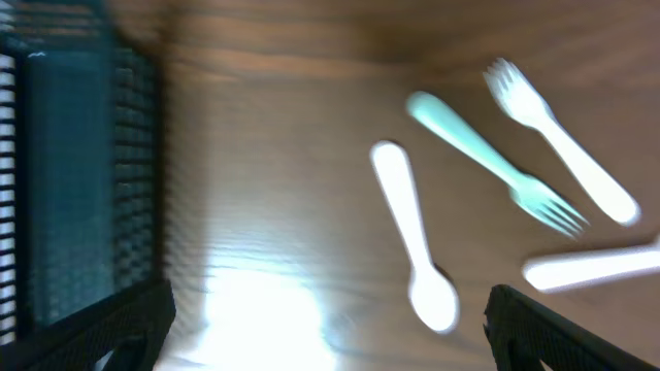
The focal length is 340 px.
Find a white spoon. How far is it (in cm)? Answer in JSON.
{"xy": [431, 292], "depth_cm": 27.5}
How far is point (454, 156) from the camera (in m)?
0.267
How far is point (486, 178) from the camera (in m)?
0.268
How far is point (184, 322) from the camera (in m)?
0.278
